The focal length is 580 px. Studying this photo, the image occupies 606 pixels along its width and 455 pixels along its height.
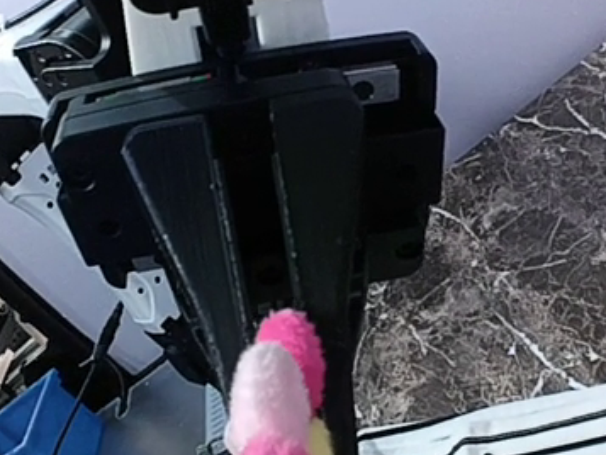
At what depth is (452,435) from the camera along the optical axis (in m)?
0.40

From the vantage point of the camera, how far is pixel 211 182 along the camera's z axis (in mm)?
115

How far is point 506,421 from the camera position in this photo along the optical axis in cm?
38.2

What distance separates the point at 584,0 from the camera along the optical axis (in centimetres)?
67.8

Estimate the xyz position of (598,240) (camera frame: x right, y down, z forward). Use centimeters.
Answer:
(24.9, 1.0, 44.8)

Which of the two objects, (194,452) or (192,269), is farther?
(194,452)

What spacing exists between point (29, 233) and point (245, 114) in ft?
2.24

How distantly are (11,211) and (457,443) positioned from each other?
23.95 inches

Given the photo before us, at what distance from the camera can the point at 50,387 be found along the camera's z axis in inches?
28.34

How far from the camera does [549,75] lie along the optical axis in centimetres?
71.1

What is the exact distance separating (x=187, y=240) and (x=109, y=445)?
725mm

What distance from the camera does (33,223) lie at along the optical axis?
2.326 feet

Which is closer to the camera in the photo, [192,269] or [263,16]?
[192,269]

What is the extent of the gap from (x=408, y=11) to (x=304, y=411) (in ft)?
2.17

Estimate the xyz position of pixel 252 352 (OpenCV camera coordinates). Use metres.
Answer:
(-0.008, 0.019, 0.086)

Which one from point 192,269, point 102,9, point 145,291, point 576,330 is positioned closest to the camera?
point 192,269

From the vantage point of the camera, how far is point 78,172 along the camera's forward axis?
13.4 centimetres

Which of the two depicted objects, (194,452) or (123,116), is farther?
(194,452)

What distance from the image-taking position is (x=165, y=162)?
0.12 m

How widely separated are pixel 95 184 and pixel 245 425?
8.4cm

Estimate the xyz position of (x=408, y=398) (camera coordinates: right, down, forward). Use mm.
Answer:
(89, 143, 469)

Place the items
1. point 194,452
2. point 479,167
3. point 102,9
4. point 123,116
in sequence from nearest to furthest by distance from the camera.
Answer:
point 123,116, point 102,9, point 194,452, point 479,167

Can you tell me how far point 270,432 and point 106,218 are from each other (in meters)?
0.09
